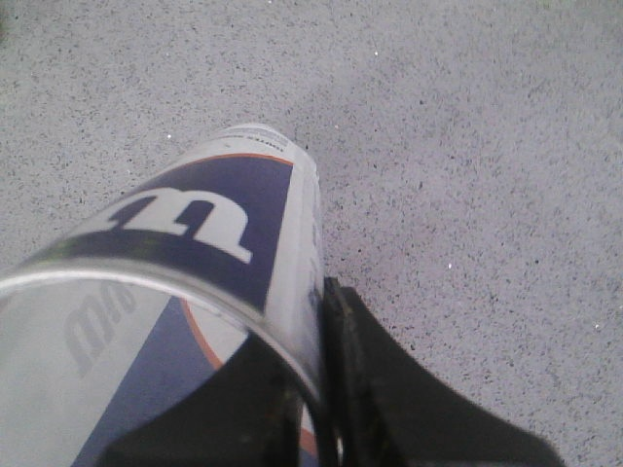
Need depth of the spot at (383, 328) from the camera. 3.8 in.
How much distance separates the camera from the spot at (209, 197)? 4.7 in.
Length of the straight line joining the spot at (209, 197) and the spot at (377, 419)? 2.8 in.
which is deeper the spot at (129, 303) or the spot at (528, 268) The spot at (528, 268).
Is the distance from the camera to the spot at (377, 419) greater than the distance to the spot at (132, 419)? No.
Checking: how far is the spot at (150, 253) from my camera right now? 3.5 in.
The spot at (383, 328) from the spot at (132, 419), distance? 3.5 in.
